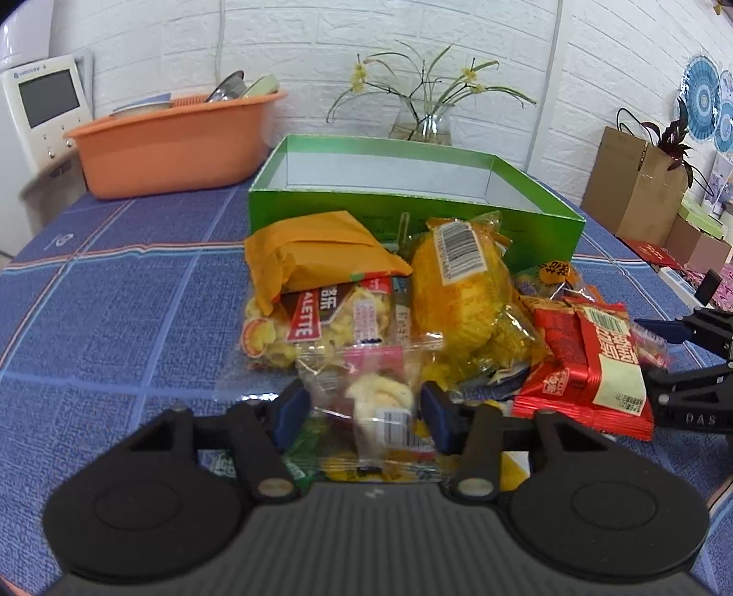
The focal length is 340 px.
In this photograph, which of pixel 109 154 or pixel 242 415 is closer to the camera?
pixel 242 415

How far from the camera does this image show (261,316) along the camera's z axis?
0.174 metres

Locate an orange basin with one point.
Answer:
[179, 138]

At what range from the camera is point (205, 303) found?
0.218 m

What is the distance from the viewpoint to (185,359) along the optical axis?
17.8 centimetres

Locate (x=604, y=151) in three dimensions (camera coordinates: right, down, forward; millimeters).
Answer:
(550, -373, 635)

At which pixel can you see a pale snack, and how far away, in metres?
(380, 404), 0.121 metres

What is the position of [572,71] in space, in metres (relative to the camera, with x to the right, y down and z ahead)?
(0.425, -0.511, 0.524)

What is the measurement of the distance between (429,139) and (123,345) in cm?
50.6

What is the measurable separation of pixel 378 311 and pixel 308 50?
552mm

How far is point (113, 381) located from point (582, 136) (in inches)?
35.95

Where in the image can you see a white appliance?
(46,106)

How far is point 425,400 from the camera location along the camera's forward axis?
0.398ft

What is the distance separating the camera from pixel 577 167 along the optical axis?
68.1 centimetres

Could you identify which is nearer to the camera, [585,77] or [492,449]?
[492,449]

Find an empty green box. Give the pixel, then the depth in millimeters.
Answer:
(412,202), 227 millimeters

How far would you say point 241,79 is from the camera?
34.7cm

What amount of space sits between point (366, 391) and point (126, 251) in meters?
0.282

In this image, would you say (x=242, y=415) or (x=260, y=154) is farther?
(x=260, y=154)

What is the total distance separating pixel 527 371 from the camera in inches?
6.46

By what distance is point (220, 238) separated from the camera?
0.288 meters
